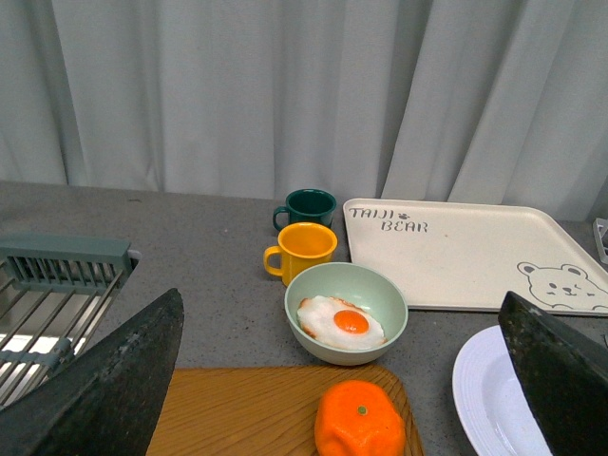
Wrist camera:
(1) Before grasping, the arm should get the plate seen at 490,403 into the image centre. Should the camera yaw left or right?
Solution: right
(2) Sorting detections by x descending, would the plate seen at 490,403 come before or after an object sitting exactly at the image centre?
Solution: before
